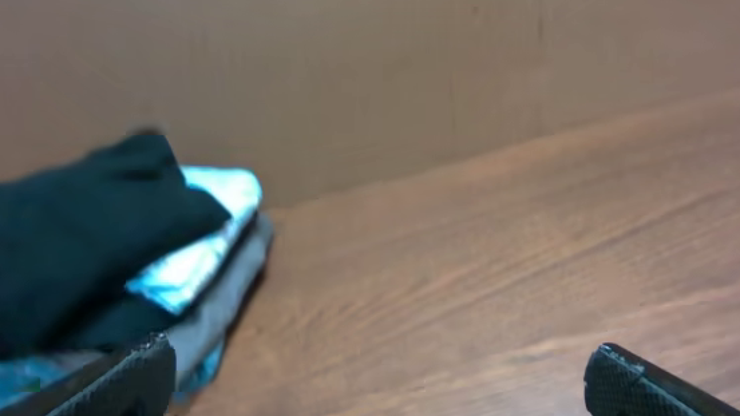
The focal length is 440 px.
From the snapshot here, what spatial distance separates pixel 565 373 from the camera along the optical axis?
332mm

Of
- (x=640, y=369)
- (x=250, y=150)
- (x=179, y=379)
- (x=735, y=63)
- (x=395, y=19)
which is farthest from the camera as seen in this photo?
(x=735, y=63)

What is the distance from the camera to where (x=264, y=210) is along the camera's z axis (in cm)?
66.5

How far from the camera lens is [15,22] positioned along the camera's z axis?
0.50m

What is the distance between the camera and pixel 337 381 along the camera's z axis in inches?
14.66

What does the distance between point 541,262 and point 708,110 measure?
456mm

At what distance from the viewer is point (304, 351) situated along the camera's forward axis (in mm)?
411

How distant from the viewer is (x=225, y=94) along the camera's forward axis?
1.887 feet

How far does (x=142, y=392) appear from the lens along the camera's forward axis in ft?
0.28

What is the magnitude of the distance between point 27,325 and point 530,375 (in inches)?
15.08

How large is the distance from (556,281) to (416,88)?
0.34 meters

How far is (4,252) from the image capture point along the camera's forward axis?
341 millimetres

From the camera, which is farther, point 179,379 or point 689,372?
point 179,379

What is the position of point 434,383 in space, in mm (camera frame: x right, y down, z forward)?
(52, 142, 351)

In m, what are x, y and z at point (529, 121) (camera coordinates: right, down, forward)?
(0.253, -0.138, 0.679)

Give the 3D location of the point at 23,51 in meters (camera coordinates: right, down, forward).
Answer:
(-0.400, -0.181, 0.511)

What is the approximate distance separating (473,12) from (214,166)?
16.38 inches

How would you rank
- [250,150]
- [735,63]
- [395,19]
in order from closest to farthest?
1. [395,19]
2. [250,150]
3. [735,63]

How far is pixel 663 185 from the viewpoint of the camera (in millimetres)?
511

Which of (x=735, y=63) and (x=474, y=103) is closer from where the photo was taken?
(x=474, y=103)

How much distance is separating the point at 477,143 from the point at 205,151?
40.3 centimetres

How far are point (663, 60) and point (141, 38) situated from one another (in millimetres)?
758

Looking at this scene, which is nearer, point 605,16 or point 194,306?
point 194,306
